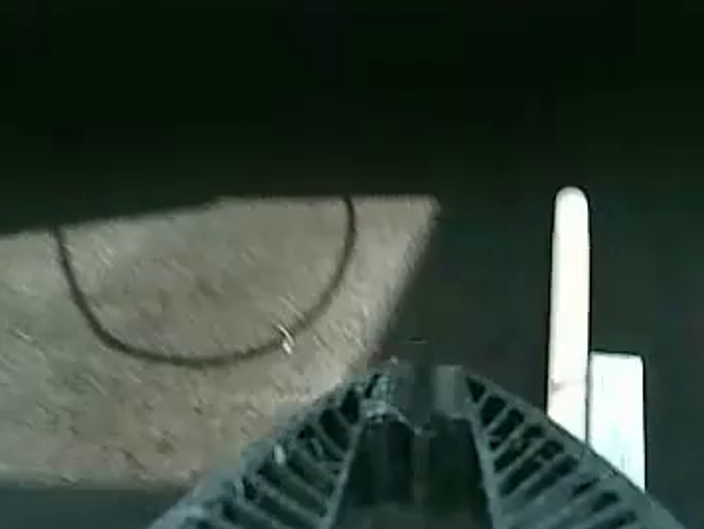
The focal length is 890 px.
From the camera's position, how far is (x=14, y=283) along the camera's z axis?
339mm

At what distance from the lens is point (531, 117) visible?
348 millimetres

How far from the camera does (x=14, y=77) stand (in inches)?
15.30

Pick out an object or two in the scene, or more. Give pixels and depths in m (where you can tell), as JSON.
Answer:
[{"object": "small white block", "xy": [616, 403], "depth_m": 0.282}, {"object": "white stick", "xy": [568, 281]}]

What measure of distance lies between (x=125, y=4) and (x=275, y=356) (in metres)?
0.181

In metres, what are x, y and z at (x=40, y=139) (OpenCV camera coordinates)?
(-0.120, -0.049, 0.372)

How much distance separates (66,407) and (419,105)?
0.555 feet

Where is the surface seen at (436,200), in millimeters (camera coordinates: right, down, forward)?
(32, -24, 335)

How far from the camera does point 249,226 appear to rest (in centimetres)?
33.8

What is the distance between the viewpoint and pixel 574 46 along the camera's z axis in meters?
0.362

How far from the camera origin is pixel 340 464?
11.3 centimetres

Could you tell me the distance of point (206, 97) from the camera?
373 mm

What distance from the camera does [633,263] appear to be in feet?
1.019

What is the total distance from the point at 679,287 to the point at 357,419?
8.45 inches

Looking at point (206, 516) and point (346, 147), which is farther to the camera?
point (346, 147)

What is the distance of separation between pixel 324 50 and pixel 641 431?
0.204 meters

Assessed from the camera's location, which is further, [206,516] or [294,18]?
[294,18]
